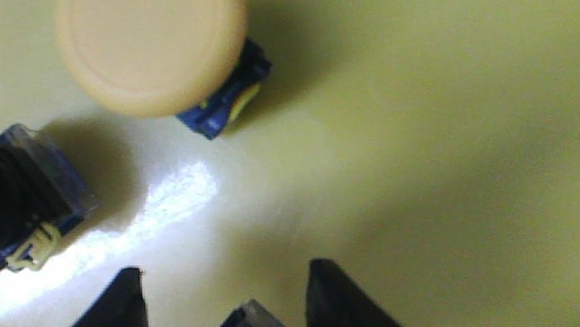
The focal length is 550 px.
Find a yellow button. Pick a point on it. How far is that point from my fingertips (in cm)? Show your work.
Where the fingertips would meet: pixel (236, 308), depth: about 11.7 cm
Yellow button: pixel (151, 17), depth: about 11.1 cm
Forward = object depth - fingertip depth = 11.1 - 11.7 = -0.6 cm
Right of the fingertips: about -1.7 cm
Down from the fingertips: about -6.0 cm
Straight-line distance = sqrt(forward^2 + right^2 + down^2) = sqrt((-0.6)^2 + (-1.7)^2 + (-6.0)^2) = 6.3 cm
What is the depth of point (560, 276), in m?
0.172
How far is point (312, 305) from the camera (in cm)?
10.7
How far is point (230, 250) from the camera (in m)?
0.185
